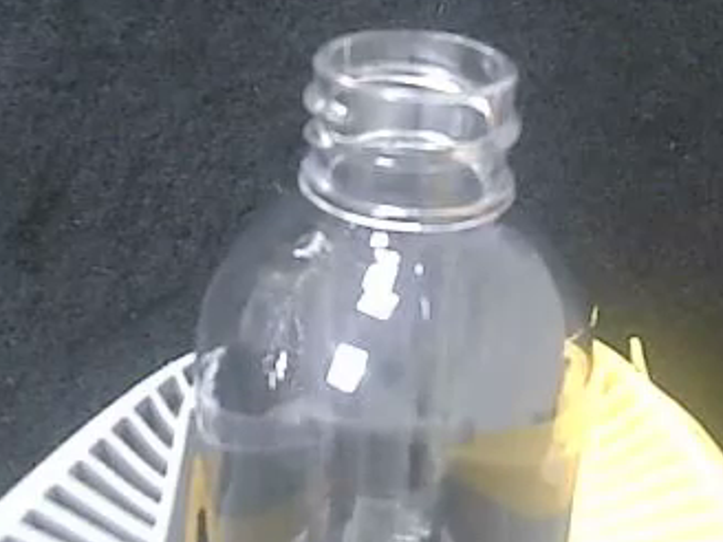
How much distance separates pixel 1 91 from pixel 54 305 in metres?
0.053

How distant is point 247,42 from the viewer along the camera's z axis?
0.233 meters

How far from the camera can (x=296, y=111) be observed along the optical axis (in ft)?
0.748

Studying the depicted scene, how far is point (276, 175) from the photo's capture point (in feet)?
0.730

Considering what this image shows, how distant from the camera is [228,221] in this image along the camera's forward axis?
21.7 cm

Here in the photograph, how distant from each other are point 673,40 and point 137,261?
0.138m

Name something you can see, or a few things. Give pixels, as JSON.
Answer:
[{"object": "bottle", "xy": [406, 274]}]

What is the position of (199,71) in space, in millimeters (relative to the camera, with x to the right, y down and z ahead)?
(-37, -46, 230)

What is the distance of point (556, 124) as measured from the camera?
0.231 m

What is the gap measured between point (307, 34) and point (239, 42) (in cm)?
1.6

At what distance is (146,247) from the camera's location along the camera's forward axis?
21.4cm

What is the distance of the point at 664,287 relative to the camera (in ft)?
0.717

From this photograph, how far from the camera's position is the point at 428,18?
239mm

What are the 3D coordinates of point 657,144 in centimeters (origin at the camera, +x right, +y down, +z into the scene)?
(6.9, -2.9, 23.1)

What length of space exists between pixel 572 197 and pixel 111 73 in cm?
10.8
